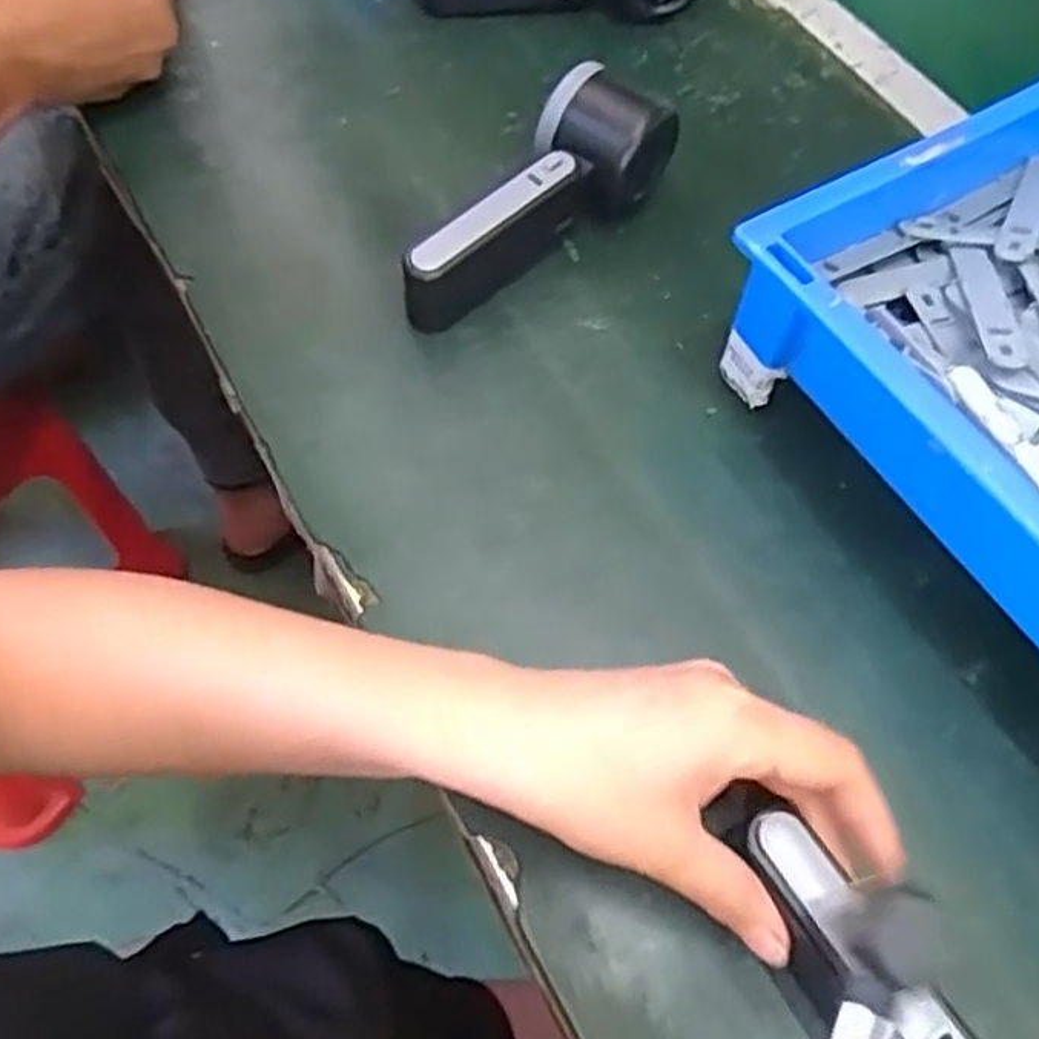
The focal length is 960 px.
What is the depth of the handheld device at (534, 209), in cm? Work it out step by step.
Edges: (644, 93), (431, 333)
True size ≈ 15.3 cm
Apparent size = √((644 - 431)² + (333 - 93)²) = 321 px
Depth = focal length × true size / apparent size = 960 × 15.3 / 321 = 45.8 cm
